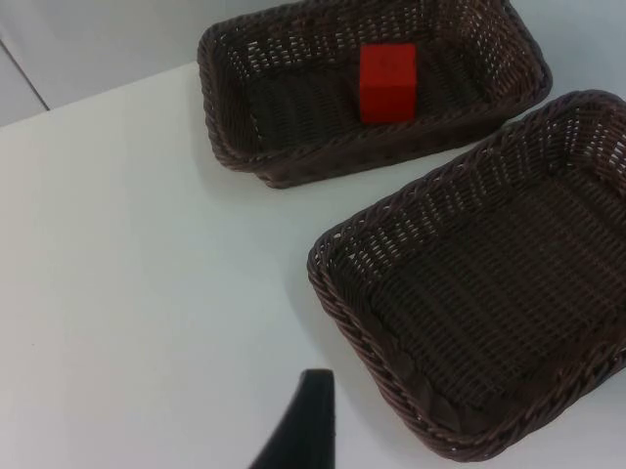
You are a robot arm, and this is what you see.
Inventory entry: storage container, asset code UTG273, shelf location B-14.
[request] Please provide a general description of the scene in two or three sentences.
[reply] Two dark brown woven baskets rest on a plain white surface. One basket holds a red block, while the other is empty. A dark, blurry shape, possibly part of the gripper, appears at the bottom edge of the view.
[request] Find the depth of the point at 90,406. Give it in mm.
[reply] 471 mm
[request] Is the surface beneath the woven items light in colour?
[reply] Yes, it is white.
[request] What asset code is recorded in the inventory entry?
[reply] The asset code is UTG273.
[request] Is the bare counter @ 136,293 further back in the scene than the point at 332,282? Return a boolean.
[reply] true
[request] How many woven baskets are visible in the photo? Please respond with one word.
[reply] Two
